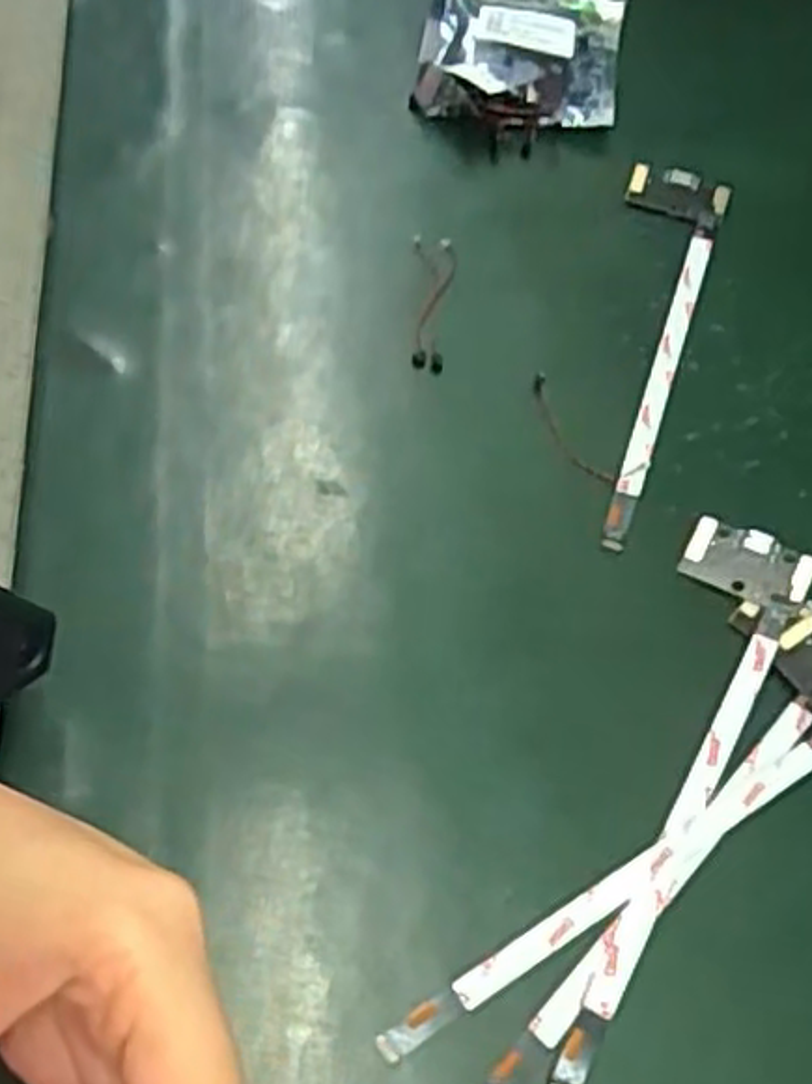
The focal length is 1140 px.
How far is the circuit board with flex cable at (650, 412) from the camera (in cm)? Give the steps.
Opposite edges: (711, 183), (602, 548)
Actual size ≈ 13.2 cm
Apparent size = √((711 - 602)² + (548 - 183)²) = 381 px
Distance = focal length · actual size / apparent size = 1140 · 13.2 / 381 = 39.5 cm
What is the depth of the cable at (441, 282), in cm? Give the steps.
Opposite edges: (439, 239), (436, 375)
Actual size ≈ 4.8 cm
Apparent size = √((439 - 436)² + (375 - 239)²) = 136 px
Distance = focal length · actual size / apparent size = 1140 · 4.8 / 136 = 40.2 cm
